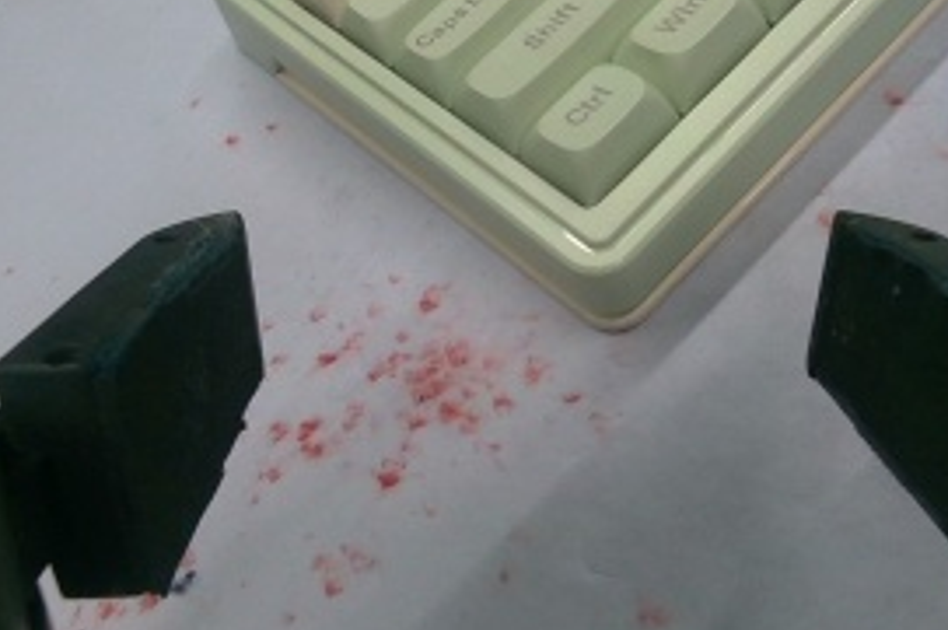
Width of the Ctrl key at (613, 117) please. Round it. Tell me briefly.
About 0.02 m, judging by the image.
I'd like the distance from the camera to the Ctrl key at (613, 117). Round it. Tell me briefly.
Roughly 0.12 m from the viewpoint.
